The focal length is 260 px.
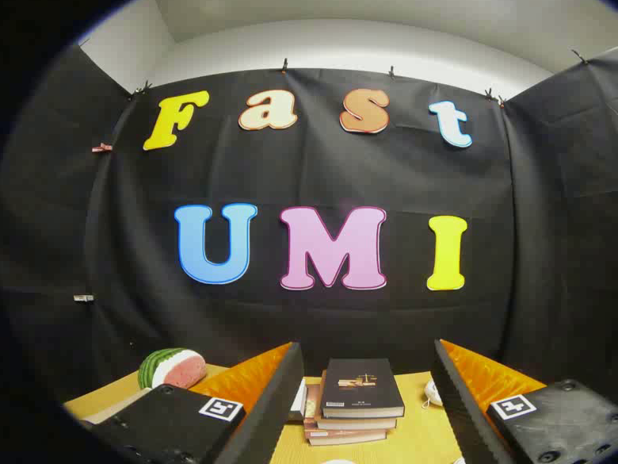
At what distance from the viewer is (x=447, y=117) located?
91.5cm

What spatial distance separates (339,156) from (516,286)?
956mm

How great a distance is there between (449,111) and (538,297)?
1.009 m

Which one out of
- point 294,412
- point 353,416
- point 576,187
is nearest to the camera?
point 353,416

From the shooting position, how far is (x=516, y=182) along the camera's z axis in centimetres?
86.7

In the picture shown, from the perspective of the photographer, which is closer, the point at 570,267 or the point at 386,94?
the point at 570,267

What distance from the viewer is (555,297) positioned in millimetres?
629

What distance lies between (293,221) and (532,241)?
38.27 inches

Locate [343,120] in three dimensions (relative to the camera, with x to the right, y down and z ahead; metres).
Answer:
(0.113, -0.501, 0.934)

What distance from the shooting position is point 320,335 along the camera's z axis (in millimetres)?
853

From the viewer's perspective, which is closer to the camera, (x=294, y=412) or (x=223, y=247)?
(x=294, y=412)

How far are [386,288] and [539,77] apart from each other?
5.801 ft

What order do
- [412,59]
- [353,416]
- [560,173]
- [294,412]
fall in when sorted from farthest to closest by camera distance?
[412,59]
[560,173]
[294,412]
[353,416]

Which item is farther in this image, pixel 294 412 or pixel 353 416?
pixel 294 412

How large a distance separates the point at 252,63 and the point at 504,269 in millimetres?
1616

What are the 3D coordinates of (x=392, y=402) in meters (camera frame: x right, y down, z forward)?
(0.136, 0.376, 0.377)

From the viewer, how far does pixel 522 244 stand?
2.664 feet

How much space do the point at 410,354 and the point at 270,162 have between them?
97.7 centimetres

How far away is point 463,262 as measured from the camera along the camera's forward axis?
849mm

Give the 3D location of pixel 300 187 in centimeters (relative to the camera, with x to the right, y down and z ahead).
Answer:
(-3.4, -18.1, 92.0)

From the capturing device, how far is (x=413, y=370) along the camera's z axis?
2.628 feet

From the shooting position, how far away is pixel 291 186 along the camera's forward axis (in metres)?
0.926

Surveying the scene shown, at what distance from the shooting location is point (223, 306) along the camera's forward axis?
896mm
